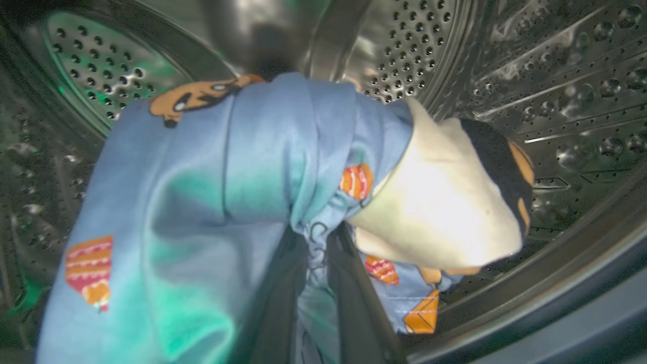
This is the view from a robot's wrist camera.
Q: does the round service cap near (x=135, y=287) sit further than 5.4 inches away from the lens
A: no round service cap in view
Q: The surface at (x=324, y=64) — depth?
A: 11.6 inches
